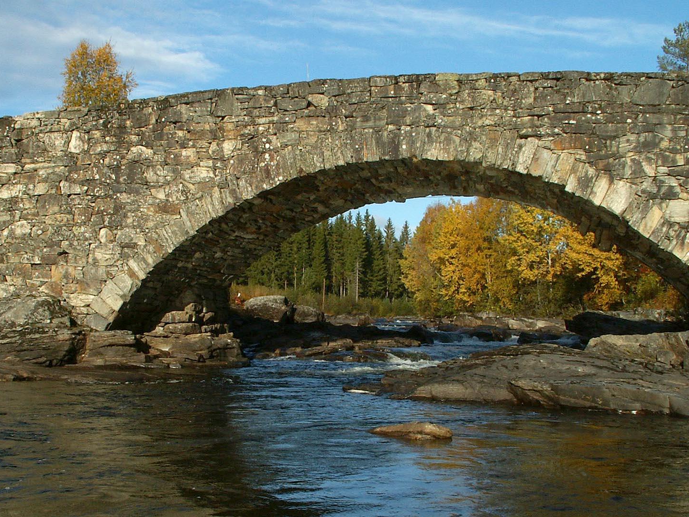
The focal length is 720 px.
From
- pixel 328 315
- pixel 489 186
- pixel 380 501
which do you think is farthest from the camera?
pixel 328 315

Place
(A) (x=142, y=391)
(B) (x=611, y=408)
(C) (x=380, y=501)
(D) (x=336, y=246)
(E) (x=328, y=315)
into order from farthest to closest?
(D) (x=336, y=246)
(E) (x=328, y=315)
(A) (x=142, y=391)
(B) (x=611, y=408)
(C) (x=380, y=501)

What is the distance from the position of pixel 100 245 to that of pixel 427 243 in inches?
1427

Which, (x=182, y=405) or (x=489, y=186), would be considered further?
(x=489, y=186)

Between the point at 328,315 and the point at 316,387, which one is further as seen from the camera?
the point at 328,315

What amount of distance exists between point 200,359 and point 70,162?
12.5ft

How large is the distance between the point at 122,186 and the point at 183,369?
300 centimetres

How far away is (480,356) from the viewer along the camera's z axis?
31.3 feet

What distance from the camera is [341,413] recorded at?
7049 mm

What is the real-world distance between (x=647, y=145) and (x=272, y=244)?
20.4ft

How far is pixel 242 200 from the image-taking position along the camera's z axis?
10347 millimetres

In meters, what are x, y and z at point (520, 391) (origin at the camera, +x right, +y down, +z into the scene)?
(1.83, 1.39, 7.62)

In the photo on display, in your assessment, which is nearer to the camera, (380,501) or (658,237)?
(380,501)

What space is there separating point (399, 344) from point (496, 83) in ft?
25.7

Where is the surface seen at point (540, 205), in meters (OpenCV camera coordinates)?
(2.99, -0.81, 11.16)

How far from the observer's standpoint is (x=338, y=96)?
998 cm

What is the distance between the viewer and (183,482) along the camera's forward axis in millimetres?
4257

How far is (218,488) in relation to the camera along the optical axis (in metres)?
4.15

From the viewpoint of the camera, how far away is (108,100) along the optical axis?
3128 cm

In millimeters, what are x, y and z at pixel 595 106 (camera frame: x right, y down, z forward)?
(3152, -1915, 9215)

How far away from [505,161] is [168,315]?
6227mm

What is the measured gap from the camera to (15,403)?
721cm

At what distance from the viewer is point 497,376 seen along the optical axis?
8.11 meters
